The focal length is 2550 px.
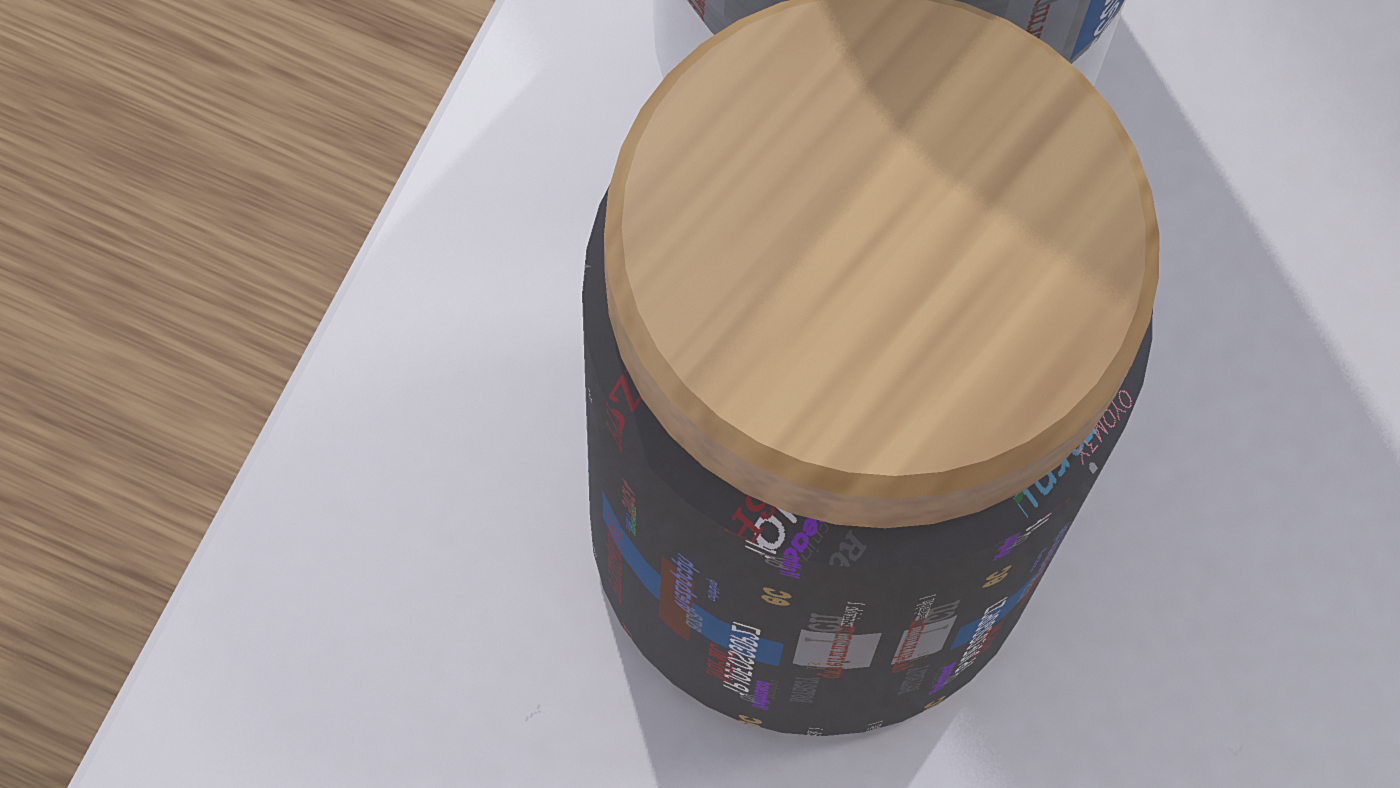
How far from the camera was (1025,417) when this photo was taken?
0.285 meters

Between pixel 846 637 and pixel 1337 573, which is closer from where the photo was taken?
pixel 846 637

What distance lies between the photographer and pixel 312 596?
394 mm

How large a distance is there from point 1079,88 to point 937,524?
0.177 feet

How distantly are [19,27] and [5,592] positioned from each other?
0.923ft

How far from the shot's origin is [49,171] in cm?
119.5

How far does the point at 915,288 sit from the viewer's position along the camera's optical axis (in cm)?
29.0

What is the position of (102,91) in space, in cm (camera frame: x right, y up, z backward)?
(-28.4, 14.4, -121.0)

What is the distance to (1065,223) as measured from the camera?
29.4 centimetres

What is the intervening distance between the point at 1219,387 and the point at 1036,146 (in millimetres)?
125

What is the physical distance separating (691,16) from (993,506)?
120 mm

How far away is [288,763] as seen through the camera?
1.262 feet

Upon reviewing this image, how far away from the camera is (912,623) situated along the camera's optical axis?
32.6 centimetres

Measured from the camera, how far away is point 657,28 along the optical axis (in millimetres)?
419

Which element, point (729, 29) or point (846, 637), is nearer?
point (729, 29)

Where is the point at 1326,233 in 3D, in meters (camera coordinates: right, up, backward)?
(0.103, 0.026, -0.421)

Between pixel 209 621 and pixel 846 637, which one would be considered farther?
pixel 209 621
